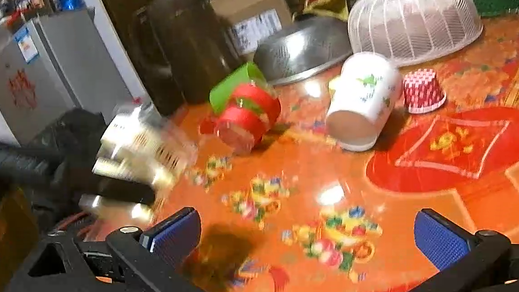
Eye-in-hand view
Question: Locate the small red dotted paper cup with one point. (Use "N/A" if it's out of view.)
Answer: (423,91)

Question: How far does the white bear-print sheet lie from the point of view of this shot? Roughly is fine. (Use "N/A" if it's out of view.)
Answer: N/A

